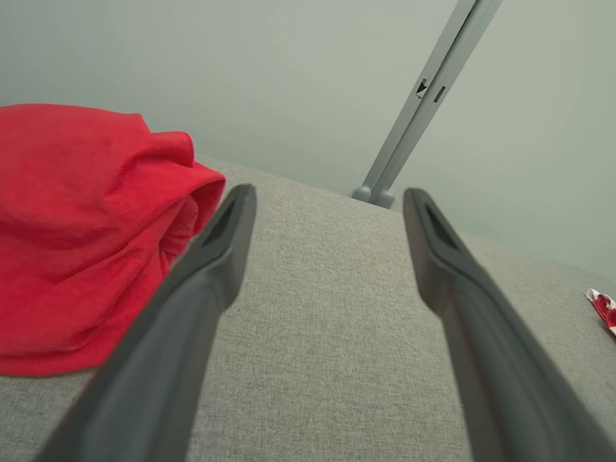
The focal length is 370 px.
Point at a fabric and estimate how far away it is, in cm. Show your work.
Position in the image: (20, 212)
Edge pixels: (17, 374), (30, 105)
Size in the image = sqrt((30 - 17)^2 + (374 - 105)^2) = 269 px
Real size ≈ 14.6 cm
Depth = focal length * real size / size in the image = 370 * 14.6 / 269 = 20.1 cm
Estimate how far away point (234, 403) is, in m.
0.201
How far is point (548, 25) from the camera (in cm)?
61.4
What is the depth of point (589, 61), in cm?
64.9
